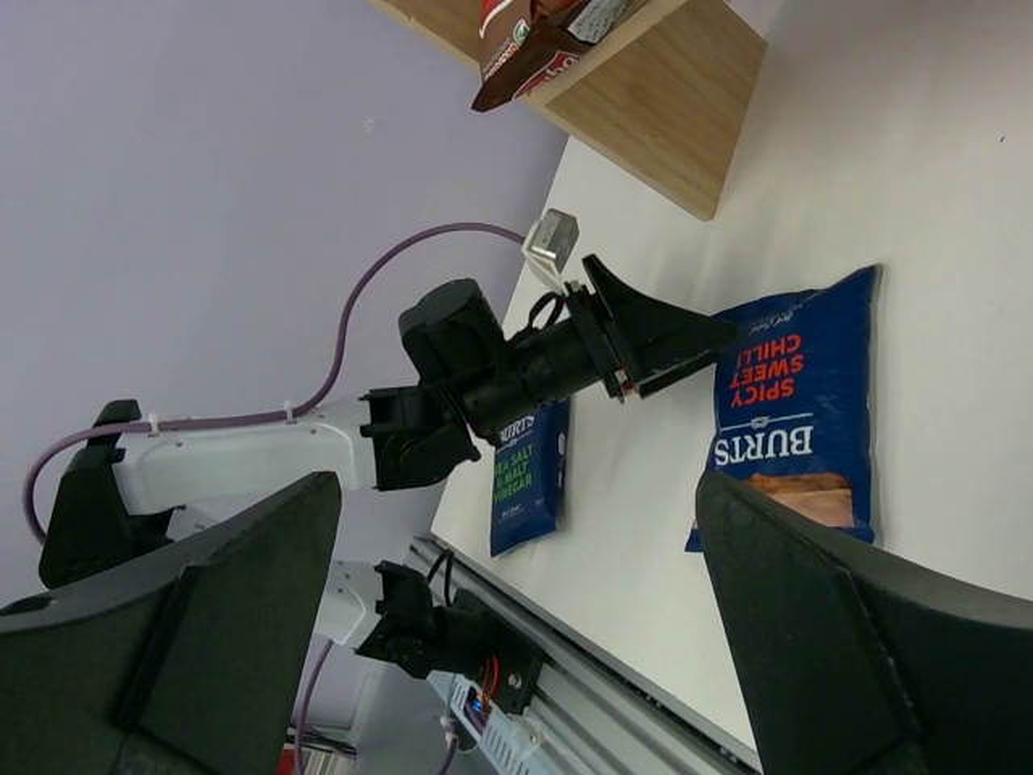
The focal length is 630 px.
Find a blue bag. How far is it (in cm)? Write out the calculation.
Position in the image: (791, 383)
Edge pixels: (715, 401), (867, 404)
Apparent size = √((867 - 715)² + (404 - 401)²) = 152 px
True size ≈ 11.0 cm
Distance from the camera = focal length · true size / apparent size = 630 · 11.0 / 152 = 45.6 cm
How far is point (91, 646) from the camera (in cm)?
6.4
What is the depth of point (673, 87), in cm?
57.6
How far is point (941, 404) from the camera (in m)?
0.362
